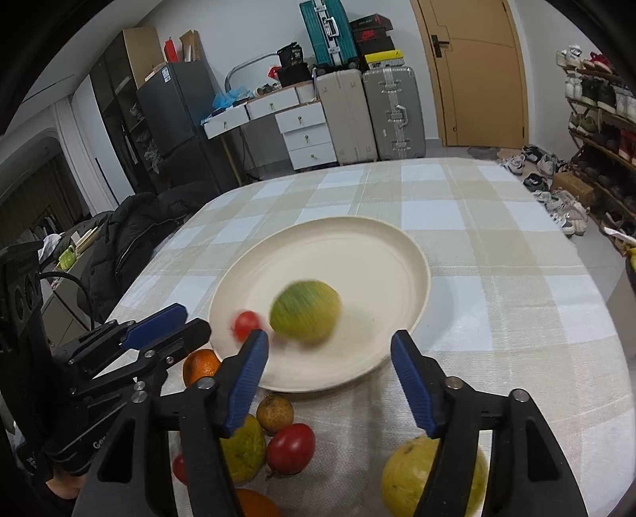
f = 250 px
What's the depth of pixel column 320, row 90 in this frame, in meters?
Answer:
1.327 meters
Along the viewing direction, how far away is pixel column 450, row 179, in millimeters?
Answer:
342 millimeters
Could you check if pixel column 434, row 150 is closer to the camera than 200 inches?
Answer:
yes
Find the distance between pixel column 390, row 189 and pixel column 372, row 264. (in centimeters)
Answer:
18.3 centimeters
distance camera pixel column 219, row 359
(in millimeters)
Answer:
163 millimeters
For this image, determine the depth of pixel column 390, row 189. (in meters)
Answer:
0.355 meters
